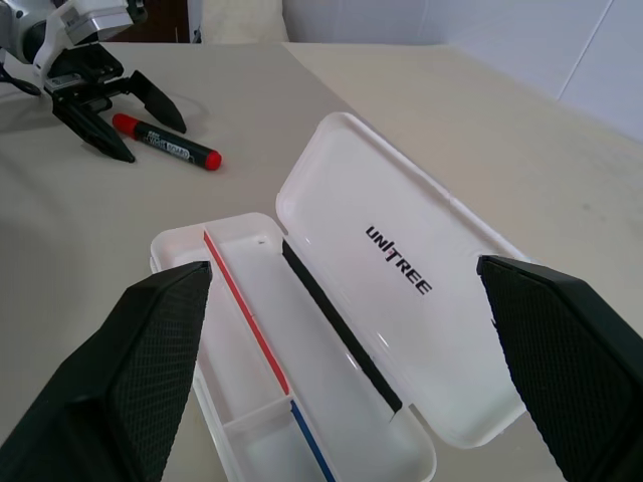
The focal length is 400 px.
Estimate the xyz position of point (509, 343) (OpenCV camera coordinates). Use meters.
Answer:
(0.043, 0.023, 0.087)

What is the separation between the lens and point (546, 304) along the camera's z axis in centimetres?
7.4

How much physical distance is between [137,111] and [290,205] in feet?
0.81

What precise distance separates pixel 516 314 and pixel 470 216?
130 millimetres

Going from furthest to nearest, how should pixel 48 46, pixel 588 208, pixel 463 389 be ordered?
1. pixel 588 208
2. pixel 48 46
3. pixel 463 389

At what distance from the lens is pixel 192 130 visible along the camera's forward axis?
0.43 metres

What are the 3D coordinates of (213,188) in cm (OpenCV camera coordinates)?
(-9.2, -4.5, 35.4)

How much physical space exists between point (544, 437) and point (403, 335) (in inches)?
6.22

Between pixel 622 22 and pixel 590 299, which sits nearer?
pixel 590 299

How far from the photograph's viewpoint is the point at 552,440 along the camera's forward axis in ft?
0.24

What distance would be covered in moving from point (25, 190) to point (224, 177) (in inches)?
6.27

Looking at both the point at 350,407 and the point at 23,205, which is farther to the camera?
the point at 23,205

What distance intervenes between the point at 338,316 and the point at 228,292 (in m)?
0.07

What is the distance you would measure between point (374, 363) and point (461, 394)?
2.06 inches

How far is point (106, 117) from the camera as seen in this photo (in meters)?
0.42

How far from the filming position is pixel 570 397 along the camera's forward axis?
6.8cm

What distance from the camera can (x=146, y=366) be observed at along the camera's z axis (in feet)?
0.21

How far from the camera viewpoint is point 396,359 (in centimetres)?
23.3

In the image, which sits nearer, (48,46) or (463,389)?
(463,389)

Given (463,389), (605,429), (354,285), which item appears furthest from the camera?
(354,285)

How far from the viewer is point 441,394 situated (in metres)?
0.21

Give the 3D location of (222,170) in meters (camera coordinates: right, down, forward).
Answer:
(-0.090, -0.066, 0.378)

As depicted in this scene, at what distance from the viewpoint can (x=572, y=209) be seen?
444 mm
